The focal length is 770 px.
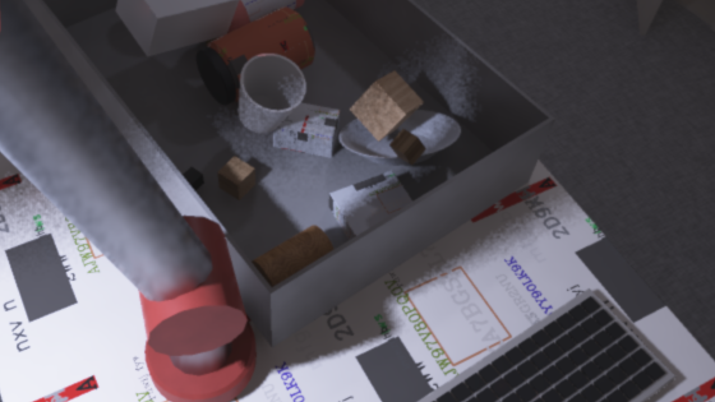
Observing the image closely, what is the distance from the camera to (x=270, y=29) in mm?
999

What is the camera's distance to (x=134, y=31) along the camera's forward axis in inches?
37.59

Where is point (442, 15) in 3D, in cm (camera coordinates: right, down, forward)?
(23.9, -52.5, 220.8)

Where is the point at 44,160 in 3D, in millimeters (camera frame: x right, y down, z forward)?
(-193, -25, 464)

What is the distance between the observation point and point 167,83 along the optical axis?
1057 mm

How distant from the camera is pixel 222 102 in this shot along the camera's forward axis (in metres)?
1.01

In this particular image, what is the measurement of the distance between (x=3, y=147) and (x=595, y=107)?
70.67 inches

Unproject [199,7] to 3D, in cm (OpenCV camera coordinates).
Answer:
(-19.4, -23.9, 94.0)

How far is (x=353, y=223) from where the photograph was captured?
907 millimetres

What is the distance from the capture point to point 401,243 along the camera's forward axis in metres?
0.87

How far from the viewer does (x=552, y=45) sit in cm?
216.6

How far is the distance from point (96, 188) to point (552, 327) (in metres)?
0.55

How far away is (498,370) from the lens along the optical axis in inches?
32.62

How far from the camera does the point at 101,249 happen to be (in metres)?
0.57
